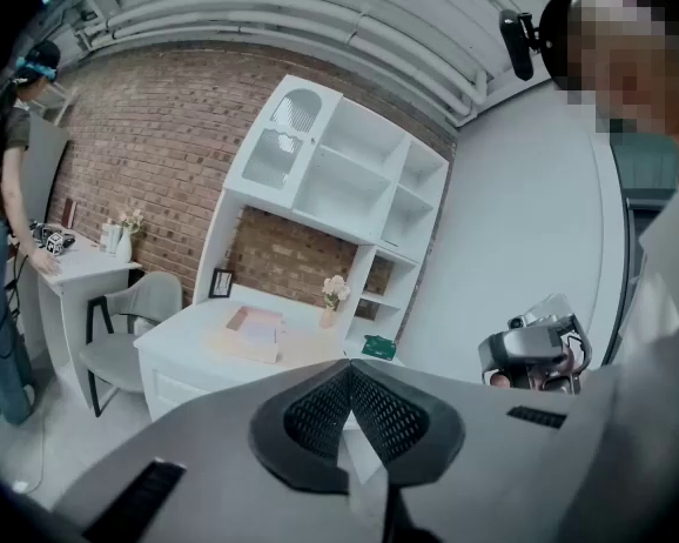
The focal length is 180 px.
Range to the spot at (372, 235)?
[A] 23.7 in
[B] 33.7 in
B
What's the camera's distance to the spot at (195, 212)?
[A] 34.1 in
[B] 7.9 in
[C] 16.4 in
A
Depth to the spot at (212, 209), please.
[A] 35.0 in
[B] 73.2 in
A
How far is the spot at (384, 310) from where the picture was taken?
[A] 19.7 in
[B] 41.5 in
B
